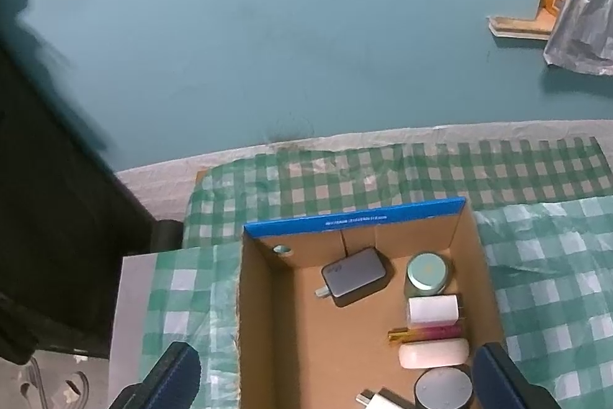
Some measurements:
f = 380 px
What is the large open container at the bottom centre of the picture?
It is an open cardboard box with several small items inside.
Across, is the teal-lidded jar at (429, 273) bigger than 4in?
nope
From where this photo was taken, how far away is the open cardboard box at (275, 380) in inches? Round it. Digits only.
16
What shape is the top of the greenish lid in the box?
The top of the greenish lid is round.
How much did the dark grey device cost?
Can't tell from the photo.
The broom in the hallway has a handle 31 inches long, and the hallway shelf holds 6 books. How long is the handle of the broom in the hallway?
The broom's handle is 31 inches long.
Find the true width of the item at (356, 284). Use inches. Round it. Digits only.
2
